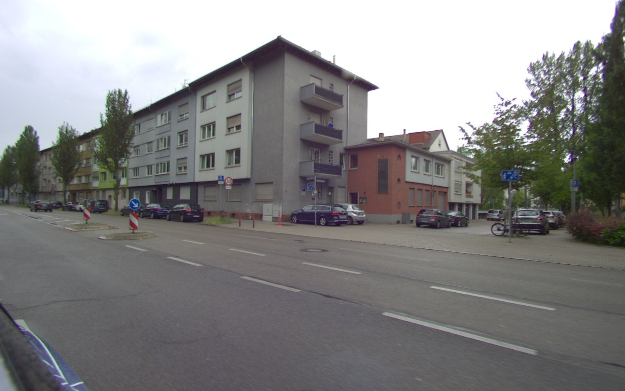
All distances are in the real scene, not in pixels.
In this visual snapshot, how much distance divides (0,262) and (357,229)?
1583cm

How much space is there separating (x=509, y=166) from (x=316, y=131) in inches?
528

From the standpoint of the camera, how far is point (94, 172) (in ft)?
183

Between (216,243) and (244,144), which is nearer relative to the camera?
(216,243)

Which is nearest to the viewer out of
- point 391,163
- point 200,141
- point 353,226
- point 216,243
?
point 216,243

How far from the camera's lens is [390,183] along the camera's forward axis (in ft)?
89.5

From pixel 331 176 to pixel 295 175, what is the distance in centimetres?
295

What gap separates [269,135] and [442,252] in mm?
17974

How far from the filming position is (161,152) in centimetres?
3889

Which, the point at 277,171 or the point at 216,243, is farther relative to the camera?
the point at 277,171

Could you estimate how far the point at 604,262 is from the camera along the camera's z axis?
9.19 m

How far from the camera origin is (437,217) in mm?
24974

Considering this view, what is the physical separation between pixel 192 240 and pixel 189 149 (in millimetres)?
24883

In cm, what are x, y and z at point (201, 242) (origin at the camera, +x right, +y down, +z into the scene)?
(-356, 159, 1096)

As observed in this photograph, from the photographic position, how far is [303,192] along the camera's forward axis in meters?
26.0

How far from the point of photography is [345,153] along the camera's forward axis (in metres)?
30.1

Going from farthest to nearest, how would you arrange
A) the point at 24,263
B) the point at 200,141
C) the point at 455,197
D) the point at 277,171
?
1. the point at 455,197
2. the point at 200,141
3. the point at 277,171
4. the point at 24,263

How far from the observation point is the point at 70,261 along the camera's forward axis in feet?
25.4

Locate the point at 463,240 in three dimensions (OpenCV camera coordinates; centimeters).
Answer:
(688, 198, 1434)

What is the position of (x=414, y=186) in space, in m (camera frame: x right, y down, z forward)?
(10.09, -0.70, 30.54)

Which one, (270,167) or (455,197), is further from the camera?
(455,197)

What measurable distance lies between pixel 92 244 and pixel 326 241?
8.05 m

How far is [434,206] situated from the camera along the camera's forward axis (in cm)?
3432
